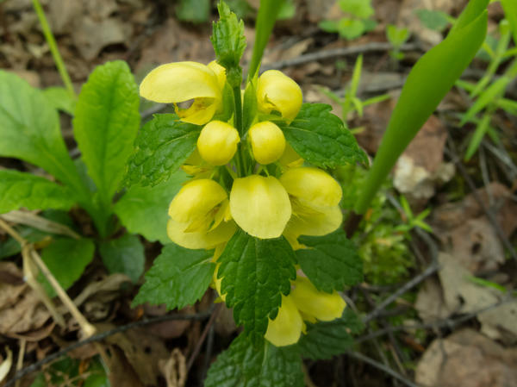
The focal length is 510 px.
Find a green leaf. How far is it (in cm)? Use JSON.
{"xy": [108, 124], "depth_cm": 18.0}
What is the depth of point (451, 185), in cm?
23.1
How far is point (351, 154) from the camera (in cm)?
11.3
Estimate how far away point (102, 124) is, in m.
0.180
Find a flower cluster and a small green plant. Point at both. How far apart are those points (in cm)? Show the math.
Flower cluster: pixel (248, 177), depth ≈ 11.5 cm
Small green plant: pixel (351, 96), depth ≈ 19.9 cm
Gap in the image plane ≈ 5.2 cm
Depth gap = 19.9 - 11.5 = 8.4 cm
Total distance = √(gap in the image plane² + depth gap²) = √(5.2² + 8.4²) = 9.9 cm
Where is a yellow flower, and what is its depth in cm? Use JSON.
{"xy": [187, 89], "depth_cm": 11.0}
